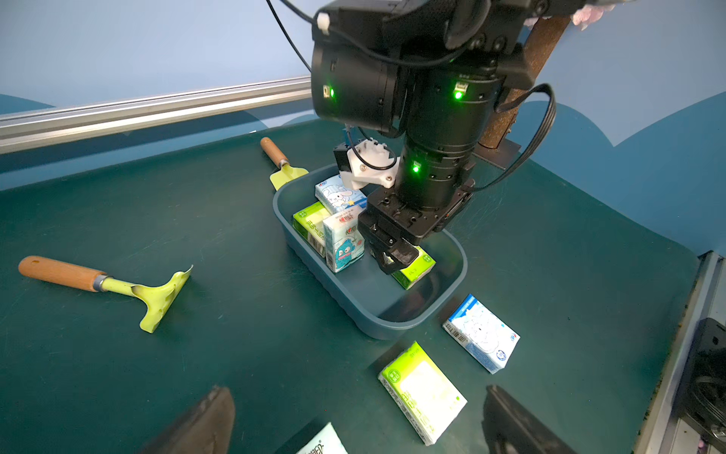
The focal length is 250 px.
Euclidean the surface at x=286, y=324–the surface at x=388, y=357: 12.1 cm
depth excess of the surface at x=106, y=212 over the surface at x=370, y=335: 6.2 cm
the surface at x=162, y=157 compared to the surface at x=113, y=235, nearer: The surface at x=113, y=235
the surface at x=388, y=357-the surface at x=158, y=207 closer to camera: The surface at x=388, y=357
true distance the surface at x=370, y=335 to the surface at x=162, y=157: 43.9 cm
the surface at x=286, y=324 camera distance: 29.0 cm
